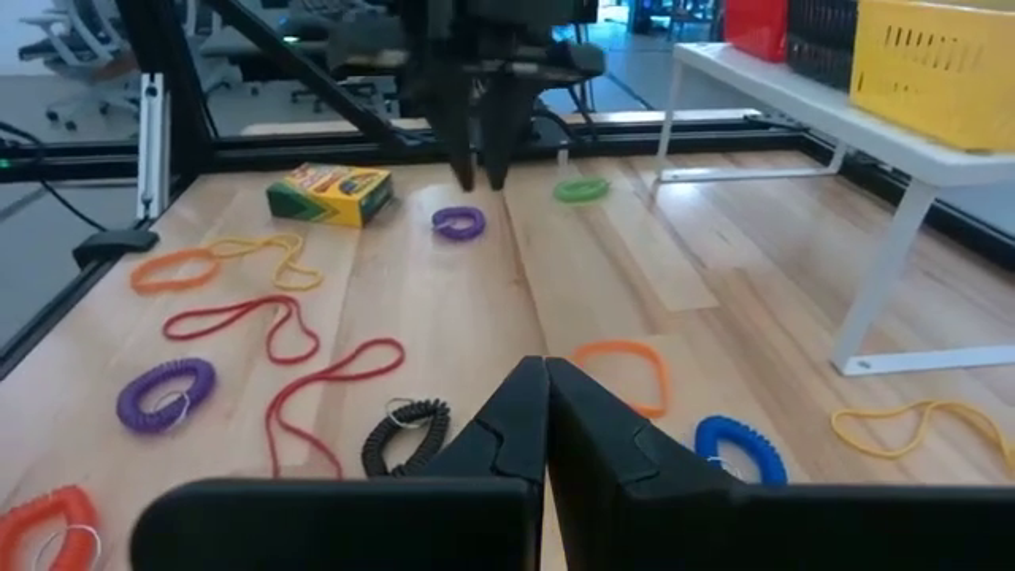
Suppose two copies of the yellow basket at x=936, y=49 slid sideways at the same speed in opposite directions. Which way, left or right, is the one that exits the photo first going?

right

Pushing the yellow-and-green crayon box at x=325, y=192 from its right side in the image, would it travel toward the edge or the middle of the photo?

the edge

Where should a highlight box go to cover the red basket at x=766, y=45, left or right?

right

